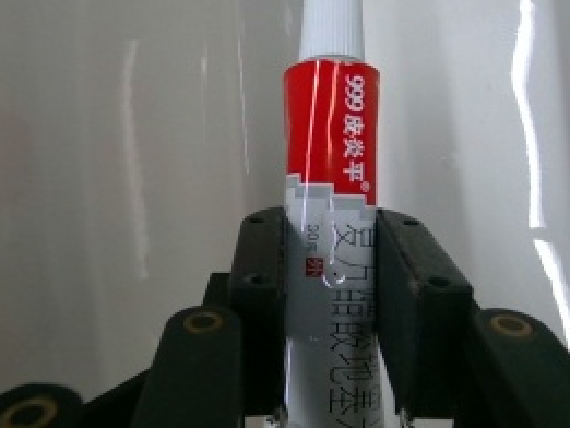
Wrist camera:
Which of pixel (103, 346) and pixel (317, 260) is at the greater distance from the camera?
Pixel (103, 346), I'd say.
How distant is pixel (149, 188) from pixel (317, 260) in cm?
Approximately 12 cm.
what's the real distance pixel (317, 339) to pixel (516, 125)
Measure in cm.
Somewhere around 12 cm.
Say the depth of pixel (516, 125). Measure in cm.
Roughly 17 cm.
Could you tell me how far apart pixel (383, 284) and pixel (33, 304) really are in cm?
Around 17 cm, point to point.
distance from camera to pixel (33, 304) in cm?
Roughly 20 cm from the viewpoint.
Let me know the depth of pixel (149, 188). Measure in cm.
It's roughly 19 cm from the lens.
